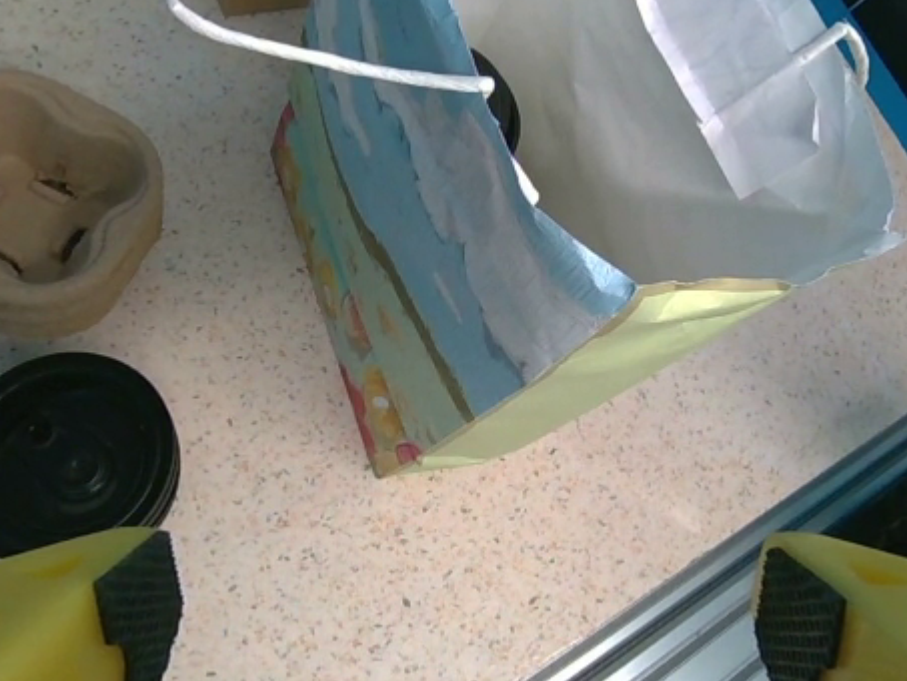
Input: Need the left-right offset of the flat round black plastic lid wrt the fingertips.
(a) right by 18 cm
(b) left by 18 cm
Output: b
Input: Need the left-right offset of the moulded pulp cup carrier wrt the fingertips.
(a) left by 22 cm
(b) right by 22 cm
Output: a
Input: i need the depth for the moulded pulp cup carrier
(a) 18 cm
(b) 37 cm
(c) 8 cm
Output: b
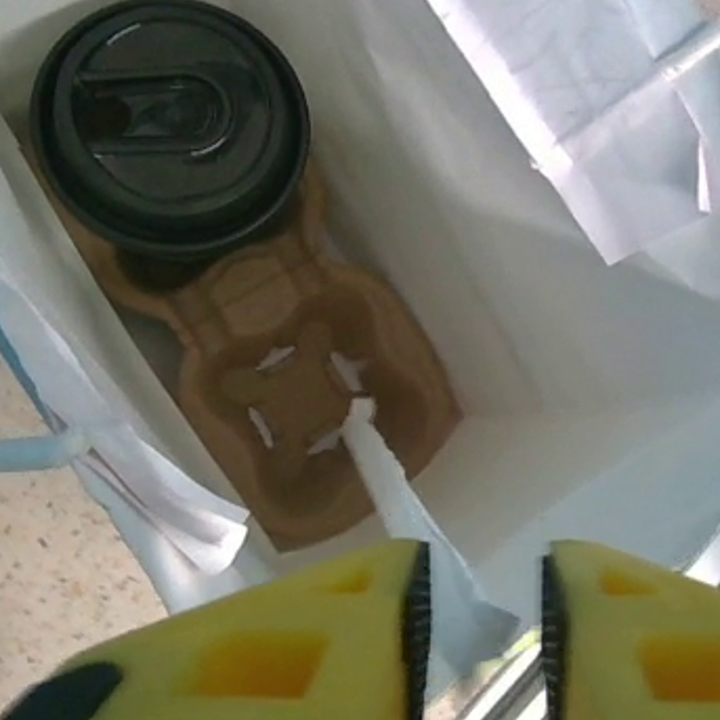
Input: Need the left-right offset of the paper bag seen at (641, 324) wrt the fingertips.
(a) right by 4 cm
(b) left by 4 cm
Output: a
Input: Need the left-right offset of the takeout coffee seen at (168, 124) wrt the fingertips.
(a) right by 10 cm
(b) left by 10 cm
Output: b
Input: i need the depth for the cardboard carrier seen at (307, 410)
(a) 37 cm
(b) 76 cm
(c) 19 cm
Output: a
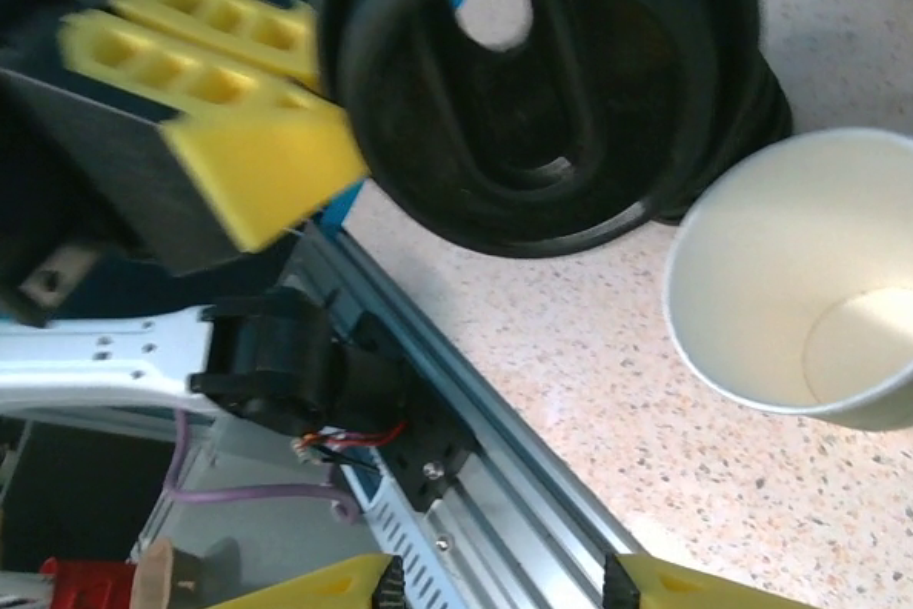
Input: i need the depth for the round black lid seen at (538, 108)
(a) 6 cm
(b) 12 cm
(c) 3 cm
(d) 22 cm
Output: b
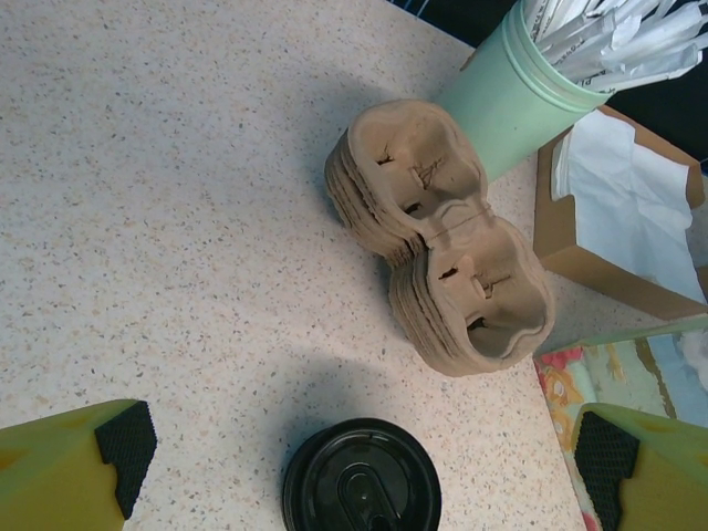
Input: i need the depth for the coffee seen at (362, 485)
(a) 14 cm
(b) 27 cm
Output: b
